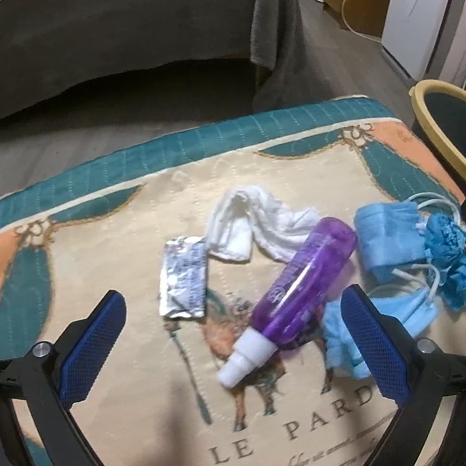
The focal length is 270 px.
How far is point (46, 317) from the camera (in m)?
0.16
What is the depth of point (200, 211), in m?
0.21
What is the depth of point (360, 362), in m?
0.12
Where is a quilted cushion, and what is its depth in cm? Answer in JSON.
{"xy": [129, 229], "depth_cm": 20.4}
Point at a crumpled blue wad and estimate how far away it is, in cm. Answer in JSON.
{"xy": [454, 260], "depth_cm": 14.9}
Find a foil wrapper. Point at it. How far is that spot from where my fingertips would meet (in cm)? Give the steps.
Where the fingertips would meet: at (234, 286), depth ≈ 13.1 cm
Foil wrapper: at (184, 277), depth ≈ 17.6 cm
Ahead = object depth - fingertip depth = 17.6 - 13.1 = 4.5 cm
Right of the fingertips ≈ -3.3 cm
Down from the fingertips ≈ 0.7 cm
Straight-line distance = sqrt(ahead^2 + right^2 + down^2) = sqrt(4.5^2 + (-3.3)^2 + 0.7^2) = 5.6 cm
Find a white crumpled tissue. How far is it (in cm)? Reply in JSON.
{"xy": [256, 224], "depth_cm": 19.4}
